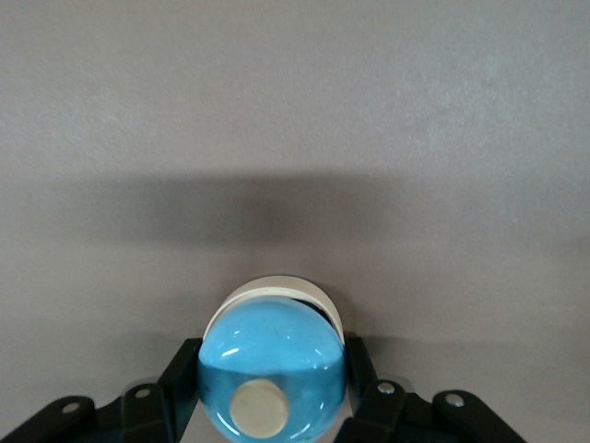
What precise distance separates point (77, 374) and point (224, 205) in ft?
0.379

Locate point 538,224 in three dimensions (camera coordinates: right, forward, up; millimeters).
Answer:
(91, 133, -1)

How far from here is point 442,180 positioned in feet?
0.443

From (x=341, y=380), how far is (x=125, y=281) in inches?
4.11

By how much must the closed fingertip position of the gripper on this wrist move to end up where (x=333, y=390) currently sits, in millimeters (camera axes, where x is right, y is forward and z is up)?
(23, -43, 3)

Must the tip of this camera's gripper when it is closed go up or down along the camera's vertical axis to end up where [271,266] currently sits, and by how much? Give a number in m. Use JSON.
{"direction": "up", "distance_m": 0.042}

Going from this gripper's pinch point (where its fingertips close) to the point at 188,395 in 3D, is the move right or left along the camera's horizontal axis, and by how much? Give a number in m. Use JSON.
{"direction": "left", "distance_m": 0.029}

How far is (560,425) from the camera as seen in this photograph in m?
0.145

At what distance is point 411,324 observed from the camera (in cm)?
14.6

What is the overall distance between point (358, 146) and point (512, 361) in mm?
107

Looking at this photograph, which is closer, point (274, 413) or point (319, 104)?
point (274, 413)

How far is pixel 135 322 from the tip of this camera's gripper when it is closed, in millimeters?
66

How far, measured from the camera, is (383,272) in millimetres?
144

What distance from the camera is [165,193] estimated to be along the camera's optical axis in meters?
0.152

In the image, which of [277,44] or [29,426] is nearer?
[29,426]

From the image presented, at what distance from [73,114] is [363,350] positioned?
0.157 metres

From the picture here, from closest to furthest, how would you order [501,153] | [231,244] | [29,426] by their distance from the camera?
[29,426] < [501,153] < [231,244]

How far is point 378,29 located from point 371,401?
4.92 inches

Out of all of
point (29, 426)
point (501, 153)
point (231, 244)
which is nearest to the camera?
point (29, 426)

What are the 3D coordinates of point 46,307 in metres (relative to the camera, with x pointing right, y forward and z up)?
(-0.121, 0.170, -0.041)

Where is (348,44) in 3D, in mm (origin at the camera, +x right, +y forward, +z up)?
(19, 130, 65)

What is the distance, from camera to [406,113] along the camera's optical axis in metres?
0.133

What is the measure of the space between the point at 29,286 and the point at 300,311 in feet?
0.453

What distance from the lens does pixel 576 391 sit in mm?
141

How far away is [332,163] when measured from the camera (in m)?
0.140

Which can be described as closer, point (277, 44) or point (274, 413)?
point (274, 413)

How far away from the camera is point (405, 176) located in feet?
0.449
